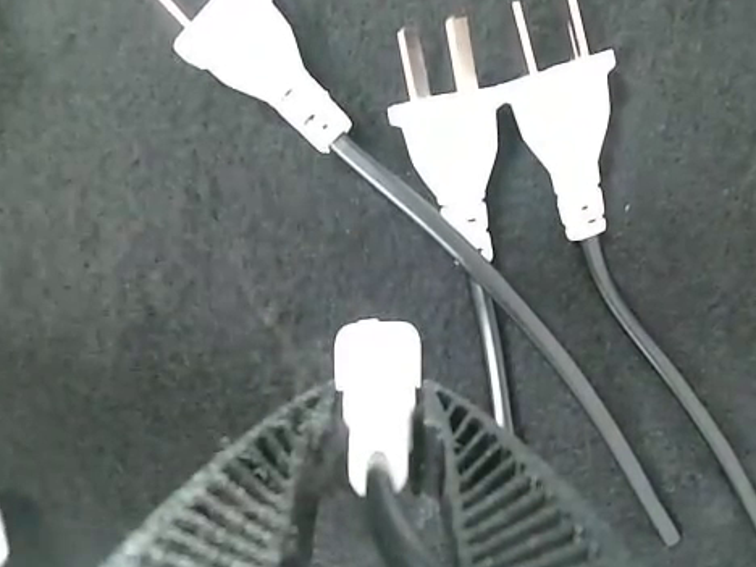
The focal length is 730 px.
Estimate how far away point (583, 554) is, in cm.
9.2
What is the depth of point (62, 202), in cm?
17.8
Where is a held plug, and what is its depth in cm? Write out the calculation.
Location: (377, 369)
Opposite edges: (342, 408), (415, 404)
Apparent size = √((415 - 342)² + (408 - 404)²) = 73 px
Real size ≈ 1.3 cm
Distance = focal length × real size / apparent size = 730 × 1.3 / 73 = 13.0 cm
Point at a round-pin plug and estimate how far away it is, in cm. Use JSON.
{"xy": [243, 41], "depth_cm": 15.7}
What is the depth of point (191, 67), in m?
0.170
